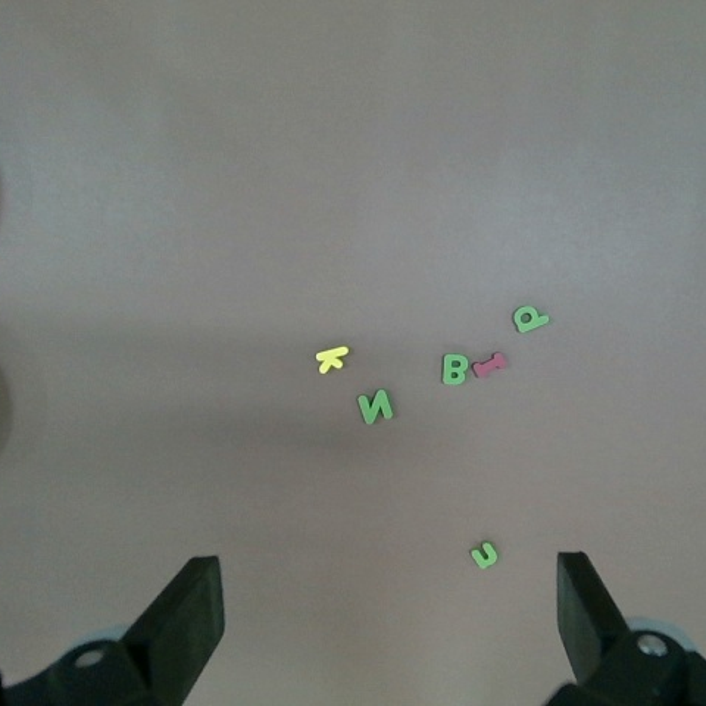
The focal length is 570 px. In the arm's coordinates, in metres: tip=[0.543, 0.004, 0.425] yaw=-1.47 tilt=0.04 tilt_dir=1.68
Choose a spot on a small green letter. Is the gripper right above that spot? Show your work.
Small green letter: at (456, 364)
Going straight down, the gripper lands at: (431, 364)
Error right in the image ~ 0.025 m
Error up in the image ~ 0.001 m
Image right, in the arm's axes = (cos(yaw), sin(yaw)) = (cos(-1.47), sin(-1.47)) = (0.101, -0.995)
Image up, in the arm's axes = (-sin(yaw), cos(yaw)) = (0.995, 0.101)
Move = error right * image right + error up * image up = 0.025 * (0.101, -0.995) + 0.001 * (0.995, 0.101) = (0.004, -0.025) m
Target = tip + move = (0.543, 0.004) + (0.004, -0.025) = (0.547, -0.021) m
Distance to move = sqrt(0.004**2 + (-0.025)**2) = 0.025 m
Lined up (within 0.02 m)? 0.025 >= 0.02, so no
